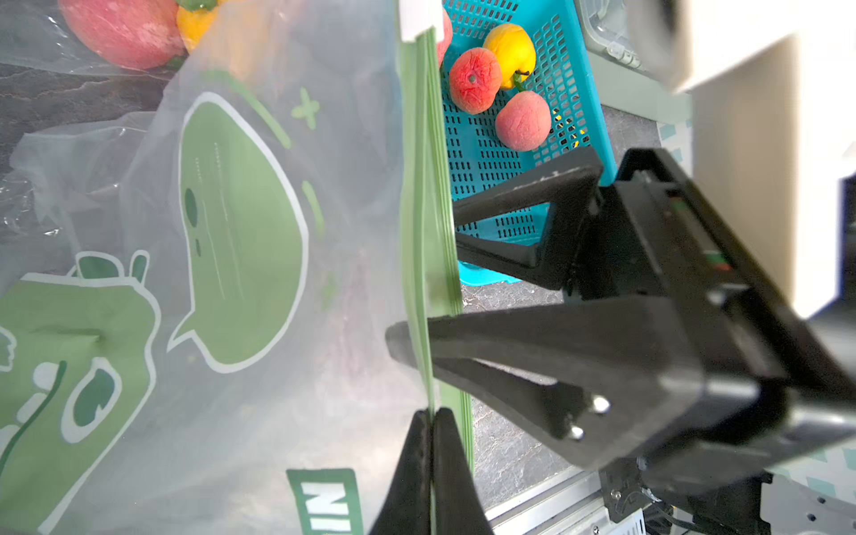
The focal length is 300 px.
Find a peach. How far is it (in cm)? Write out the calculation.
Pixel: (474, 73)
Edge pixels: (451, 68), (497, 91)
Apparent size = sqrt((497 - 451)^2 + (91 - 68)^2) = 51 px
Actual size: about 6.2 cm
Distance from the camera = focal length * actual size / apparent size = 300 * 6.2 / 51 = 36.5 cm
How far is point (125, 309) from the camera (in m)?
0.214
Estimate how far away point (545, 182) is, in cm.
11.6
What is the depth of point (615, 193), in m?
0.106
